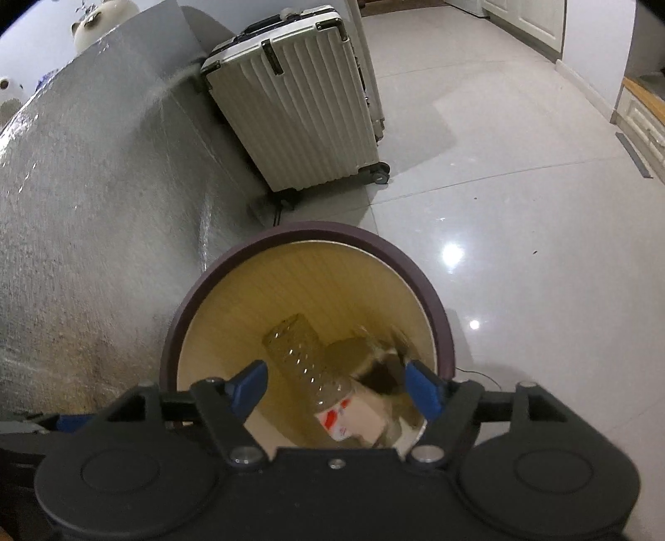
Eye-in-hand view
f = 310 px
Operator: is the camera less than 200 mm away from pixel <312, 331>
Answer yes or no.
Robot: no
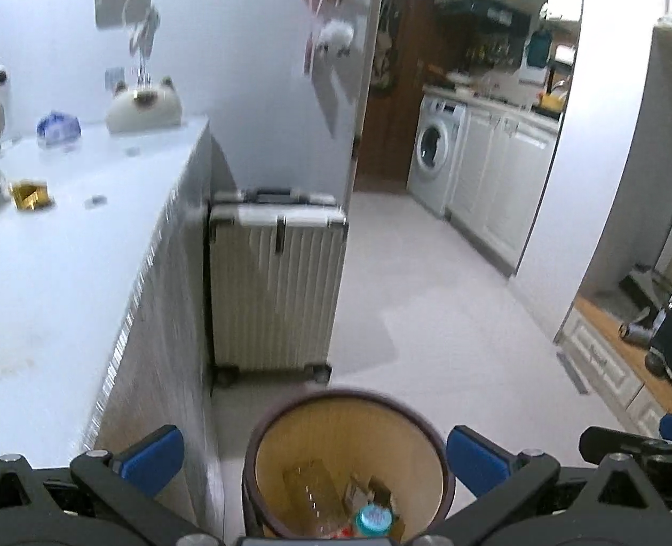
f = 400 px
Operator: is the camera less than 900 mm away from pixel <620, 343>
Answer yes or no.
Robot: no
